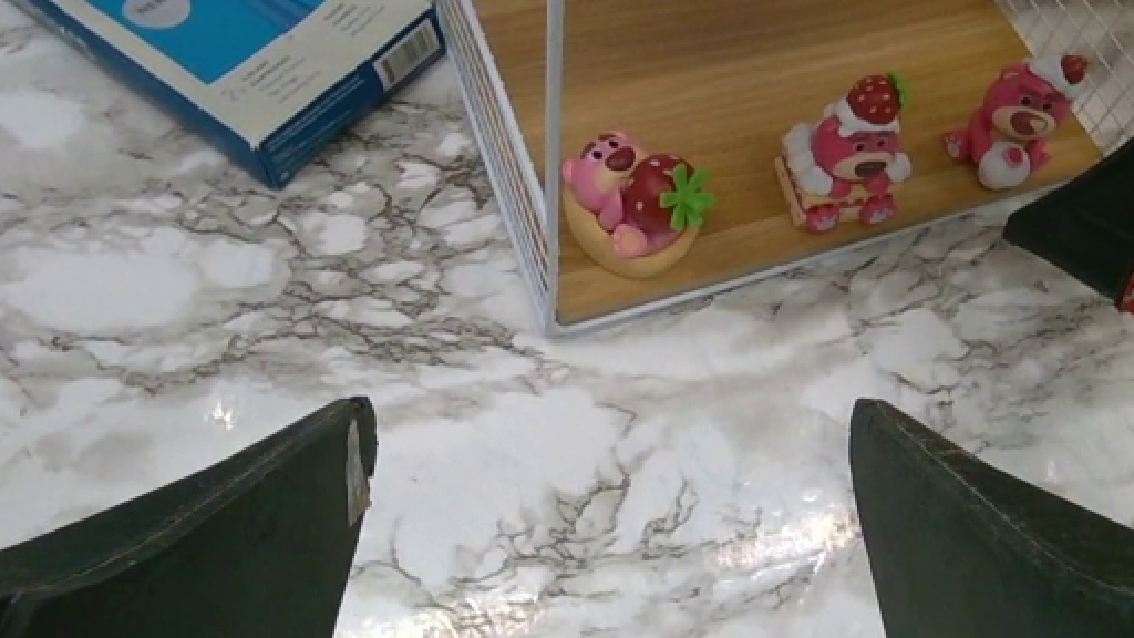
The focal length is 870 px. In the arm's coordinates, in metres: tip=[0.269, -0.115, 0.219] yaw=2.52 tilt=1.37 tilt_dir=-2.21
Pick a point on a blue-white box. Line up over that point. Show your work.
Blue-white box: at (258, 29)
Spot straight below the gripper: (569, 616)
Error right in the picture ≈ -0.155 m
Error up in the picture ≈ 0.248 m
Picture right, in the arm's axes = (cos(yaw), sin(yaw)) = (cos(2.52), sin(2.52)) = (-0.813, 0.582)
Picture up, in the arm's axes = (-sin(yaw), cos(yaw)) = (-0.582, -0.813)
Move = error right · picture right + error up · picture up = -0.155 · (-0.813, 0.582) + 0.248 · (-0.582, -0.813) = (-0.018, -0.292) m
New position = tip + move = (0.269, -0.115) + (-0.018, -0.292) = (0.251, -0.407) m
Distance to move = √((-0.018)² + (-0.292)²) = 0.293 m
Lined up before moving (within 0.02 m)? 0.293 ≥ 0.02, so no
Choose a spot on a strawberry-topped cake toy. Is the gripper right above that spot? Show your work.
Strawberry-topped cake toy: at (840, 167)
Spot straight below the gripper: (569, 616)
Error right in the picture ≈ 0.105 m
Error up in the picture ≈ 0.175 m
Picture right, in the arm's axes = (cos(yaw), sin(yaw)) = (cos(2.52), sin(2.52)) = (-0.813, 0.582)
Picture up, in the arm's axes = (-sin(yaw), cos(yaw)) = (-0.582, -0.813)
Move = error right · picture right + error up · picture up = 0.105 · (-0.813, 0.582) + 0.175 · (-0.582, -0.813) = (-0.187, -0.081) m
New position = tip + move = (0.269, -0.115) + (-0.187, -0.081) = (0.082, -0.196) m
Distance to move = √((-0.187)² + (-0.081)²) = 0.204 m
Lined up (within 0.02 m)? 0.204 ≥ 0.02, so no
